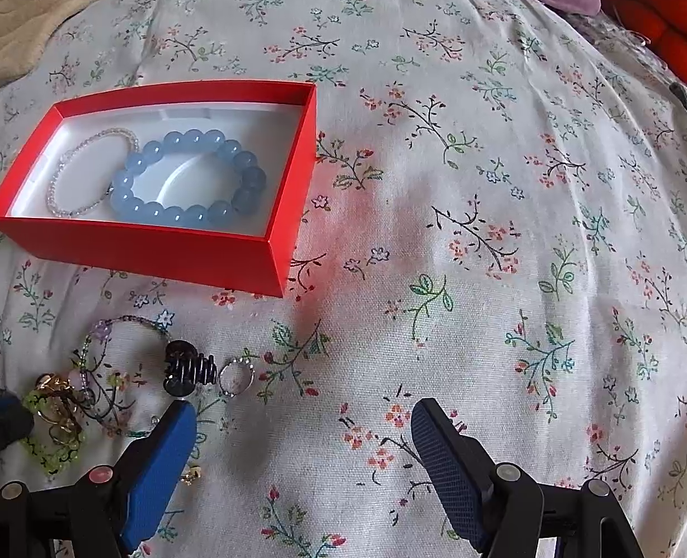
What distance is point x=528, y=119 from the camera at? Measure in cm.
Approximately 21.9 cm
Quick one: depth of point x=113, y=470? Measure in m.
Approximately 0.061 m
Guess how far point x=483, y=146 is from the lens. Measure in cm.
Approximately 20.6 cm
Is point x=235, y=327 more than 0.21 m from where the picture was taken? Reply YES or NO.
NO
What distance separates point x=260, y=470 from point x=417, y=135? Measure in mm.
Approximately 205 mm
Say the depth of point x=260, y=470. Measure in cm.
Approximately 12.8 cm
